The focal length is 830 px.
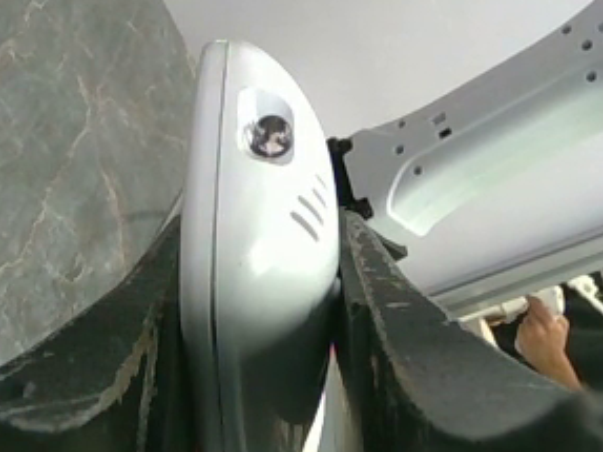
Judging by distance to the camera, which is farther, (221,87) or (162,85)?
(162,85)

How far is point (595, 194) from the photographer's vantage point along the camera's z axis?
2.806ft

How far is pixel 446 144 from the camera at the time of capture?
1.567 ft

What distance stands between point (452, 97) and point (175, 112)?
0.897 ft

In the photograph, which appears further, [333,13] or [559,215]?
[559,215]

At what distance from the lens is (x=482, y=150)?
0.47m

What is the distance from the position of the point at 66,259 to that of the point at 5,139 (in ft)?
0.24

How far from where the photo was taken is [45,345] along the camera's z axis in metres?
0.09

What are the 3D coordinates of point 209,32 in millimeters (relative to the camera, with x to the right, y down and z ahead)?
(-92, -191, 798)

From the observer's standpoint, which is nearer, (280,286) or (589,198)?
(280,286)

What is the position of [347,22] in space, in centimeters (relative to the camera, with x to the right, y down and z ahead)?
(4.5, -19.9, 78.8)

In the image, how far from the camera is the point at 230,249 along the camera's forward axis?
0.307 ft

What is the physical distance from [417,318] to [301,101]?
0.102 feet

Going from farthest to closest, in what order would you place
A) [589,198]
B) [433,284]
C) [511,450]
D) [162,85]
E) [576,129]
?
[433,284] → [589,198] → [162,85] → [576,129] → [511,450]

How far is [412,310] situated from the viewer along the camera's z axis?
0.336 feet

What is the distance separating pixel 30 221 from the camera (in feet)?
1.40

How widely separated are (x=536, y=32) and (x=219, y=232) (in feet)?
2.48

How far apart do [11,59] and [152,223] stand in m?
0.15

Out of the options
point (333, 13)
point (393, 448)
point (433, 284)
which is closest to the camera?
point (393, 448)

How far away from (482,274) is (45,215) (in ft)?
1.89

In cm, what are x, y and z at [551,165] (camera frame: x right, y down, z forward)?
(25.4, -6.3, 84.3)

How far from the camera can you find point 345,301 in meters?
0.12

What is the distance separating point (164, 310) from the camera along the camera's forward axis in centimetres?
10.1
